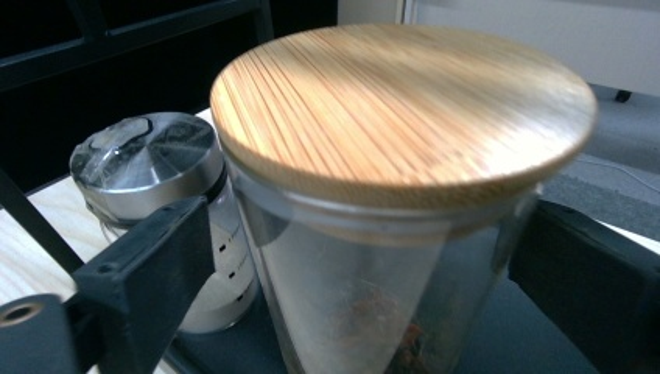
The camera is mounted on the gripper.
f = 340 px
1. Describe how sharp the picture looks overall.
Somewhat soft and blurry
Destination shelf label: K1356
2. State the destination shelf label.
K1356
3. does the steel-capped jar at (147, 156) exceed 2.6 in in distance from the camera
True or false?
True
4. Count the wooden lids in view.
One
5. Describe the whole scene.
A clear jar with a round wooden lid stands between dark gripper fingers, with some reddish-brown bits visible inside it. To its left is a smaller clear container with a shiny metal cap. Dark framing and a pale surface are at the left, and a grey floor shows in the background at the right.
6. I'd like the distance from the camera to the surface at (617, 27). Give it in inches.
40.4
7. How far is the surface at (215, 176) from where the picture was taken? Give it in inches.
5.4
